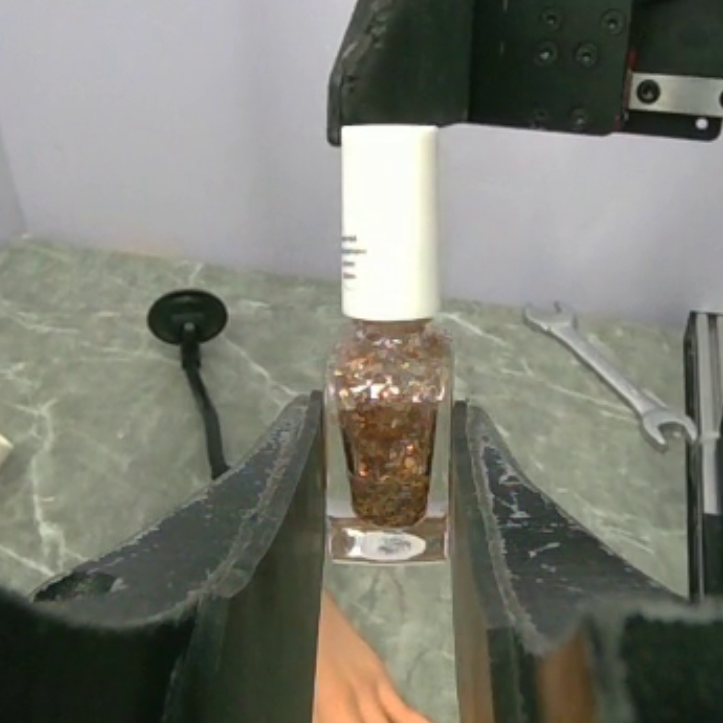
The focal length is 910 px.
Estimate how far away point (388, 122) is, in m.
0.17
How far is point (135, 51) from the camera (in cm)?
84.3
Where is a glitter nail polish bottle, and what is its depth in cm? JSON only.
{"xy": [388, 378], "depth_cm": 14.4}
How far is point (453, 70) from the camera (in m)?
0.20
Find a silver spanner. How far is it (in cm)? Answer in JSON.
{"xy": [556, 321], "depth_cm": 85.1}
